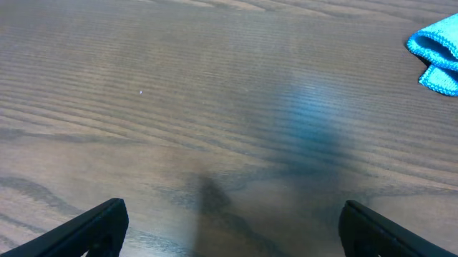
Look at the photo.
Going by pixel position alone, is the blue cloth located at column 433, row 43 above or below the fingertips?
above
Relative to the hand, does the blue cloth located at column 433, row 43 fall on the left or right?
right
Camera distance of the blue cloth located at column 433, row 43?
21.1 cm
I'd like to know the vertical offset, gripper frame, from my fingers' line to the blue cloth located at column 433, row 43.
5.0 cm up
